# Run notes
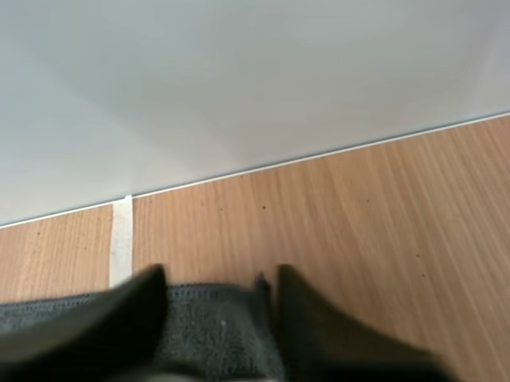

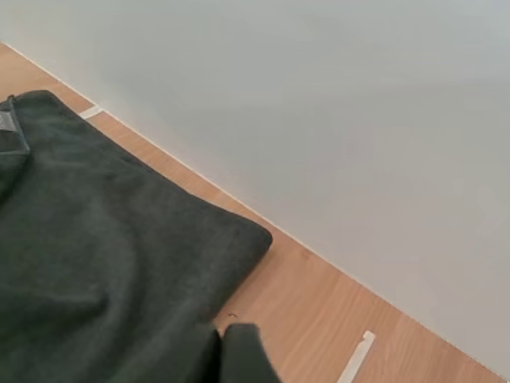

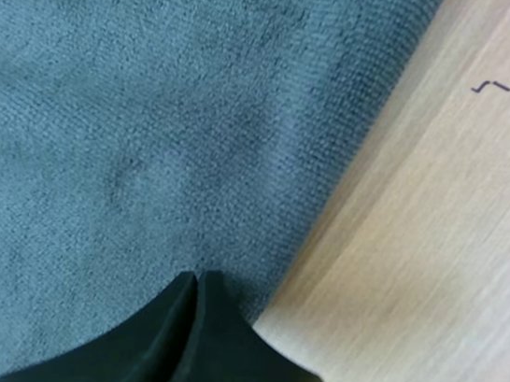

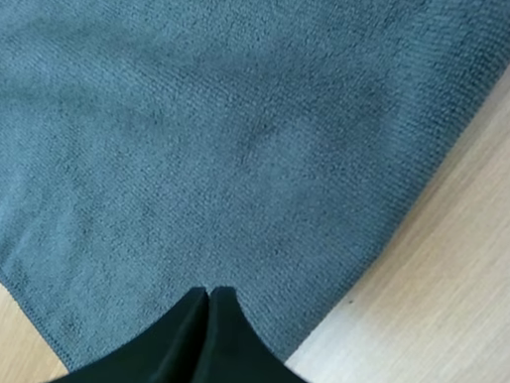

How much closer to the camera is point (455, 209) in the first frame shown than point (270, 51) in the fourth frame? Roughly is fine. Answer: 42 millimetres
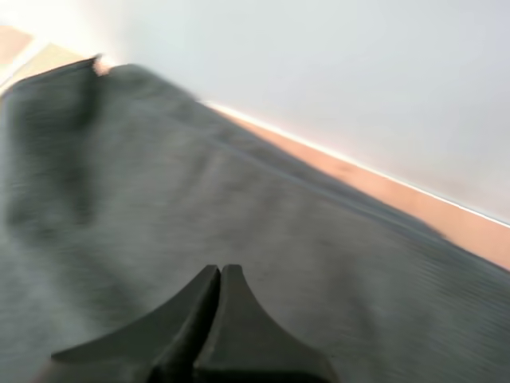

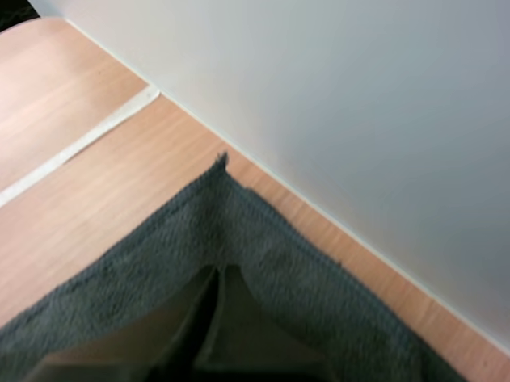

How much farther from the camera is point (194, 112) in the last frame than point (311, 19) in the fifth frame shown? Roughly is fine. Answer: 38 millimetres
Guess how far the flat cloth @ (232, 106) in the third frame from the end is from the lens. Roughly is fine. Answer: 164 millimetres
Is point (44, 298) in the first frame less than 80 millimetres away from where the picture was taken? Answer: No
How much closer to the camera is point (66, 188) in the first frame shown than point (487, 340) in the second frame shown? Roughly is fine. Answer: 437 millimetres
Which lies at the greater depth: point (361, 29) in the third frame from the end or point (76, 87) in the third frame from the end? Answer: Point (76, 87) in the third frame from the end
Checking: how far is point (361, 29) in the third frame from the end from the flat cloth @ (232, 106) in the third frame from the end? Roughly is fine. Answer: 59 millimetres
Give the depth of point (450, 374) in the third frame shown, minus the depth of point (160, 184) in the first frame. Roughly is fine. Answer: -35 millimetres
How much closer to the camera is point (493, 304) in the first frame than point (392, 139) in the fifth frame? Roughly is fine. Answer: 68 millimetres
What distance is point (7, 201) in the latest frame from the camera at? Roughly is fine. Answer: 179 millimetres
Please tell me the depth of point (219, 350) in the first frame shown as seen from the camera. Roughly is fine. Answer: 120 millimetres
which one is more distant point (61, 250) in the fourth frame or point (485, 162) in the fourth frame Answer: Point (61, 250) in the fourth frame
